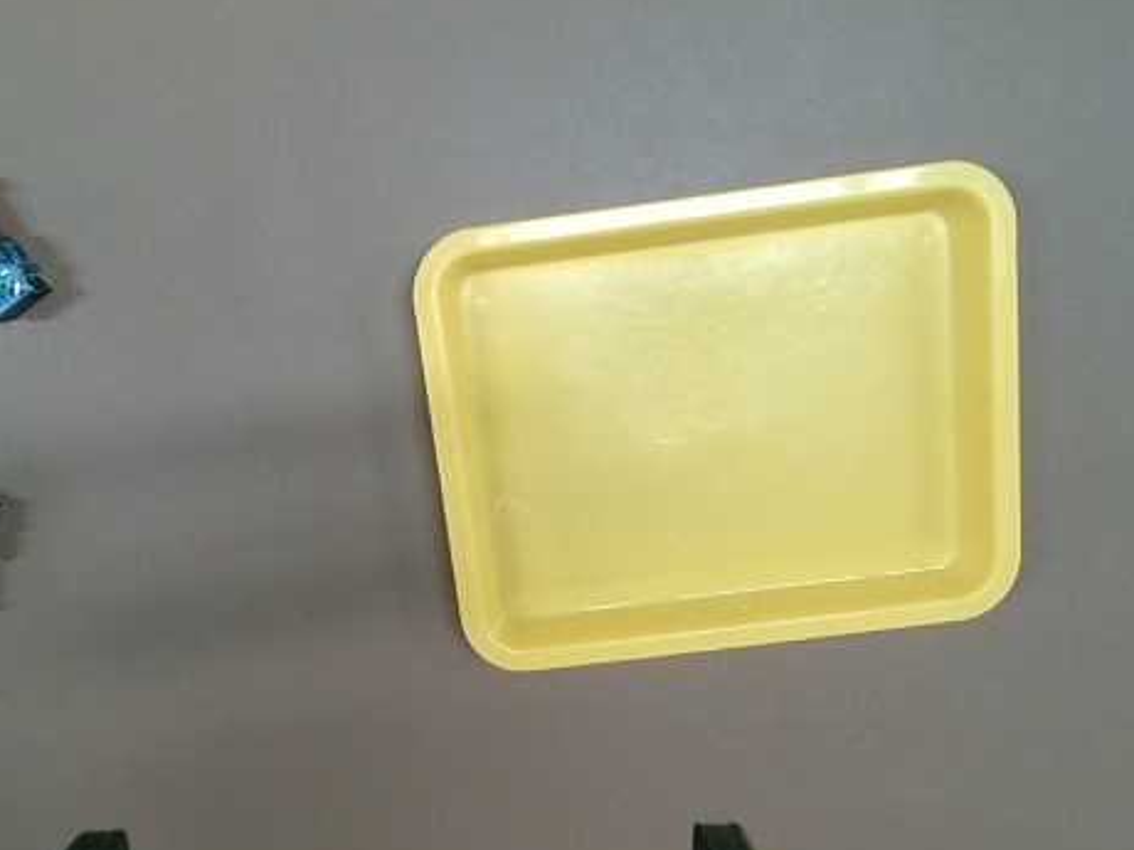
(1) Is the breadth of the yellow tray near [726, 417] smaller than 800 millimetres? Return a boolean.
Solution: true
